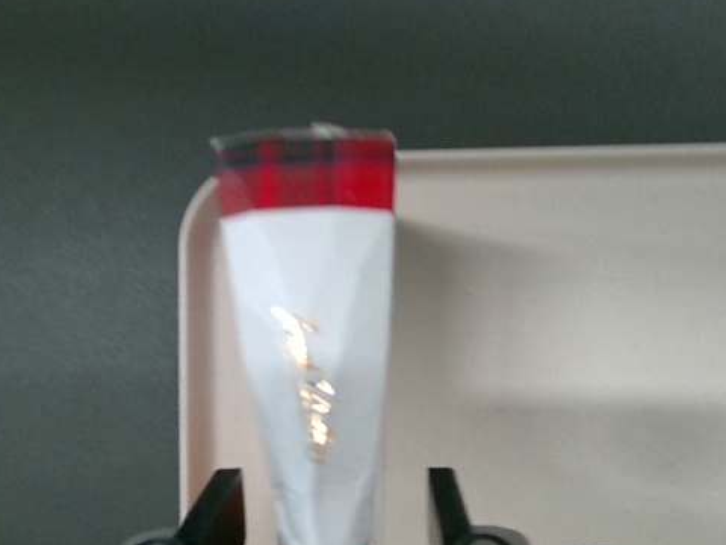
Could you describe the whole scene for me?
A tapered white package with a plaid band at its wide end and shiny gold lettering is seen over a pale beige tray with rounded corners. The tray rests on a dark grey-green surface. The tips of two dark gripper fingers show at the bottom edge, and the picture is a little blurry.

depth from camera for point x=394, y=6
I'd say 24.2 centimetres.

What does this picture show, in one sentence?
It shows a slightly blurry white package with a red plaid top and gold writing, in front of a light-coloured tray on a dark surface.

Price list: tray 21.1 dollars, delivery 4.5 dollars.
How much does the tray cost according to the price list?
21.1 dollars

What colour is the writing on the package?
Gold

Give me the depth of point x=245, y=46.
Around 24.3 centimetres.

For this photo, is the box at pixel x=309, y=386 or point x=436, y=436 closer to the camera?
Should be the box at pixel x=309, y=386.

